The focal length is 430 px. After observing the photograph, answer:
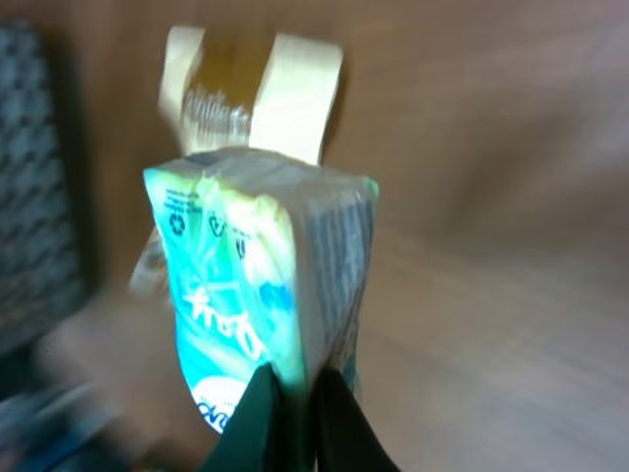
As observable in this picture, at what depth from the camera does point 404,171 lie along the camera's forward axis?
24.3 cm

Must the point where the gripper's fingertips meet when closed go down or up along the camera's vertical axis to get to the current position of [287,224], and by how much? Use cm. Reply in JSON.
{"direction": "up", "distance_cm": 3.6}

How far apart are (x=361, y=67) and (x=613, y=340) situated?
0.620ft

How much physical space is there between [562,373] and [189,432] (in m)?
0.428

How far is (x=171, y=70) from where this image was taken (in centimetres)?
31.2

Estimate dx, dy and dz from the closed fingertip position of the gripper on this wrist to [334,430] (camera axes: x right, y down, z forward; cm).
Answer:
(0.4, -0.4, -2.9)

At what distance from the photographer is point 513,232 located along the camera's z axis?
211mm

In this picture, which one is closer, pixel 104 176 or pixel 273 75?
pixel 273 75

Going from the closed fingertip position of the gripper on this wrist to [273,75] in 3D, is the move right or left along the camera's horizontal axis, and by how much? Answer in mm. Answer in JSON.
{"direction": "left", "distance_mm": 23}

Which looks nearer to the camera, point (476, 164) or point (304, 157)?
point (476, 164)

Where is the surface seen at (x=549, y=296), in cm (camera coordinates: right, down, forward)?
(11.4, 3.0, 20.6)

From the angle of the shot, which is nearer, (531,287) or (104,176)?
(531,287)

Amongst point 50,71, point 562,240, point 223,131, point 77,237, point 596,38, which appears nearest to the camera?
point 596,38

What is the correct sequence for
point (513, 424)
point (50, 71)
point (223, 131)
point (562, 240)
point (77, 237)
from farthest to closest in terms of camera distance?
point (77, 237), point (50, 71), point (223, 131), point (513, 424), point (562, 240)

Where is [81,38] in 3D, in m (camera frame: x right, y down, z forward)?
(-0.257, -0.218, 0.463)

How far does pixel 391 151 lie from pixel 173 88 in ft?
0.547

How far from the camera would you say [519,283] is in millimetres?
215

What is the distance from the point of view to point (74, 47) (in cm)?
47.6

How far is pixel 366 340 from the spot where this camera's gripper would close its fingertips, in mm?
200

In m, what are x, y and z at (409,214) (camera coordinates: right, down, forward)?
(0.055, -0.013, 0.247)

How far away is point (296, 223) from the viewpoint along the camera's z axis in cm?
7.0

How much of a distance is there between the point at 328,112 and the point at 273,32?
0.082 m

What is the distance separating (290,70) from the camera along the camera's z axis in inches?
9.56

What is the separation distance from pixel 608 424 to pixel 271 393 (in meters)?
0.201

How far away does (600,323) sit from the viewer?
194 millimetres

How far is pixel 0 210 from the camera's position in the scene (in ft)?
1.437

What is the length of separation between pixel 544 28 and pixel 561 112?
0.037 metres
